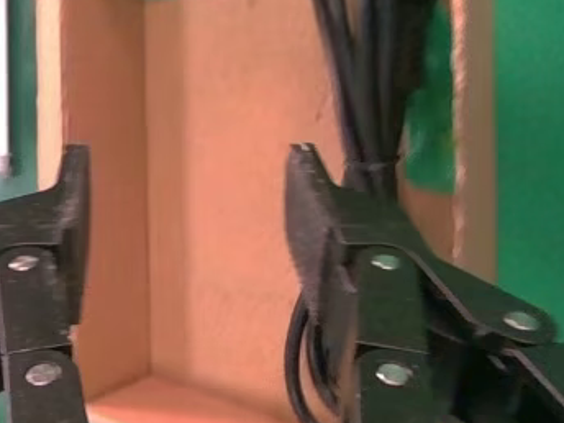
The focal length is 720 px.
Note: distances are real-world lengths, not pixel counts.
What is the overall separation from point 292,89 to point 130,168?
0.311 ft

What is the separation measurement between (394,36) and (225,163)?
103mm

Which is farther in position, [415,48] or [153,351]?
[153,351]

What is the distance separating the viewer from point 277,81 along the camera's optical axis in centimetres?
30.9

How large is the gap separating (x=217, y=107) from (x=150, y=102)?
43 mm

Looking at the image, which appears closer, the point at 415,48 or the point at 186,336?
the point at 415,48

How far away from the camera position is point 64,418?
88mm

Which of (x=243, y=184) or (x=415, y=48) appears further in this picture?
(x=243, y=184)

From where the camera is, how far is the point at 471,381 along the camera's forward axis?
0.123 metres

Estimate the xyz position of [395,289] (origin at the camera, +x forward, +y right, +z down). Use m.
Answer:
(0.121, 0.017, 0.012)

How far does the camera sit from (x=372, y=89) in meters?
0.265

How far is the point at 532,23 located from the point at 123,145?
187 millimetres

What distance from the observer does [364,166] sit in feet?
0.882

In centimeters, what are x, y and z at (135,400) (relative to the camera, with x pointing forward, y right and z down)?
(34.1, -7.1, 9.1)

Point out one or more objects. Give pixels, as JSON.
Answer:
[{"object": "power cord", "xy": [359, 38]}]

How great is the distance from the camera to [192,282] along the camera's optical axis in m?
0.348

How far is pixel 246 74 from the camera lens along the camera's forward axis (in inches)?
12.47

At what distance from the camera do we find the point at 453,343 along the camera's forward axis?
121 millimetres
